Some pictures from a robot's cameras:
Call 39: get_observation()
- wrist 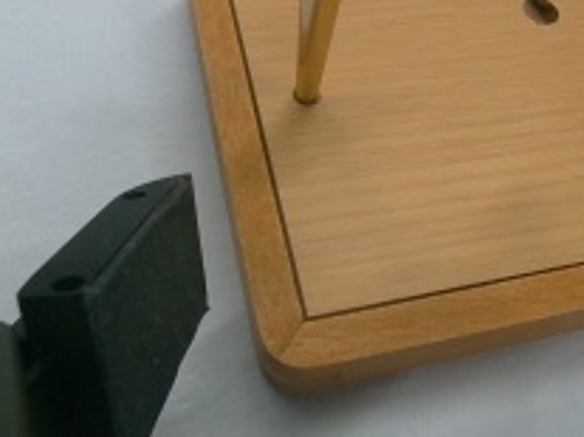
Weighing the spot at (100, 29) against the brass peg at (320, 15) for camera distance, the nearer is the brass peg at (320, 15).
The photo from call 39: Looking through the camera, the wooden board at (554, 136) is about 5 inches away.
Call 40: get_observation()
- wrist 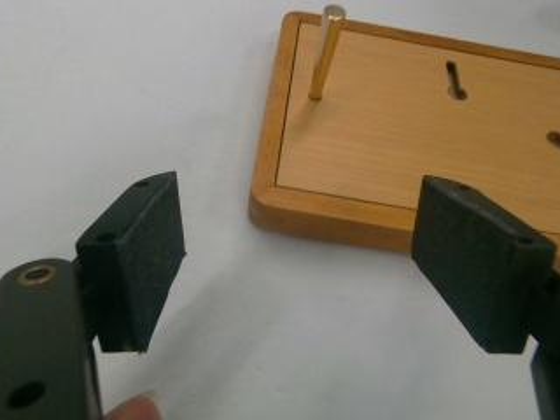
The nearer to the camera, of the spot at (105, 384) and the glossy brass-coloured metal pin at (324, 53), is the spot at (105, 384).
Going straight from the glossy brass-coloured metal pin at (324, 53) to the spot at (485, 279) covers 4 inches.
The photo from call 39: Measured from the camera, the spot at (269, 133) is 5 inches away.
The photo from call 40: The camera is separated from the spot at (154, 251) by 3 inches.
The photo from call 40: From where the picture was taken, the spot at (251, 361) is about 5 inches away.
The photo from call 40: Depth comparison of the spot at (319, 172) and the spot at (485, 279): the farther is the spot at (319, 172).
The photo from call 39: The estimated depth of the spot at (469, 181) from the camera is 5 inches.
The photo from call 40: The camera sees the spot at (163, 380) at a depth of 5 inches.
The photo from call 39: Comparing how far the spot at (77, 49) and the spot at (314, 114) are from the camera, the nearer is the spot at (314, 114).
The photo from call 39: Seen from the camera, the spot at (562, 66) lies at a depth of 6 inches.
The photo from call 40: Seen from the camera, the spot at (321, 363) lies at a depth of 5 inches.
